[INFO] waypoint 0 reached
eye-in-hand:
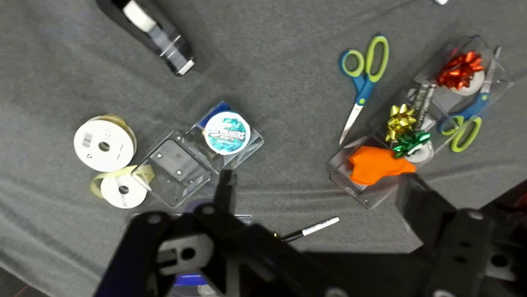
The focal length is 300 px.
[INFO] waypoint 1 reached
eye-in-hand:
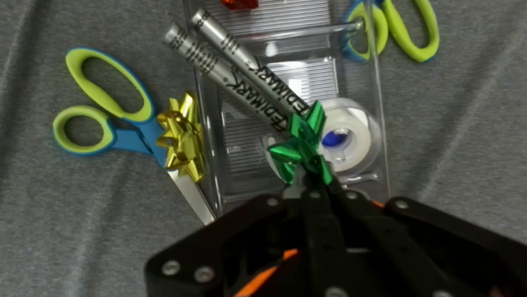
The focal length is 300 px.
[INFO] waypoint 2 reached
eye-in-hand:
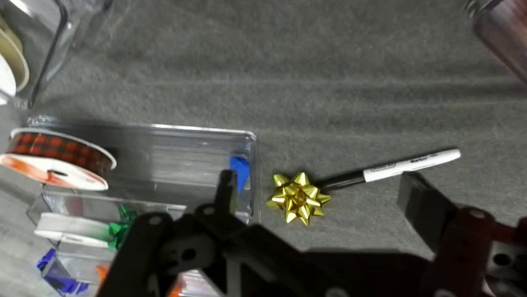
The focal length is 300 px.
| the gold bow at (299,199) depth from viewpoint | 34 centimetres |
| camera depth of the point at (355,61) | 24 centimetres |
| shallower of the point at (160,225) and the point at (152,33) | the point at (160,225) |
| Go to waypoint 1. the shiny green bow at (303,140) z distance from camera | 16 centimetres |
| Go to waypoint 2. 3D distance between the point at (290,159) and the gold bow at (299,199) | 5 centimetres |
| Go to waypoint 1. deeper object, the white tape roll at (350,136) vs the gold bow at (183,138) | the white tape roll |
